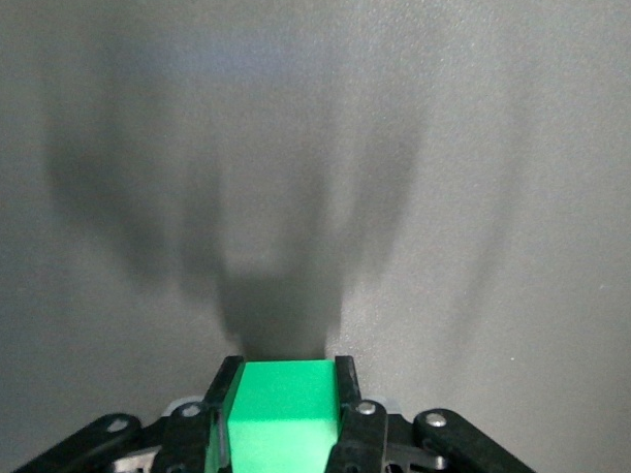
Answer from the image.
Estimate the real-world distance between the spot at (400, 71) and the spot at (228, 18).
64 millimetres.

Locate the green cube and estimate the distance from the camera (mm).
(282, 428), 116 millimetres

